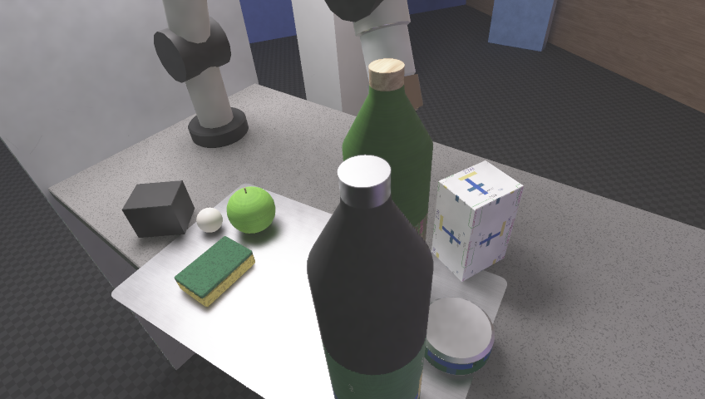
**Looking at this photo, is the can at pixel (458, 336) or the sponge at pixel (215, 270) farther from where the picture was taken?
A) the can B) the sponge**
B

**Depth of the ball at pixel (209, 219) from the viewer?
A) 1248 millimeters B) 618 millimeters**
B

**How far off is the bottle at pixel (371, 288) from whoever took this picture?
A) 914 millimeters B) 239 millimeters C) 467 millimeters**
B

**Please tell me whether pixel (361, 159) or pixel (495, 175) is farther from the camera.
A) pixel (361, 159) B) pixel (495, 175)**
B

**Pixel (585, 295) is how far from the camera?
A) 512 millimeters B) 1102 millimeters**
A

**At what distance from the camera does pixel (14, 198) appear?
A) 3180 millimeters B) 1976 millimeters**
B

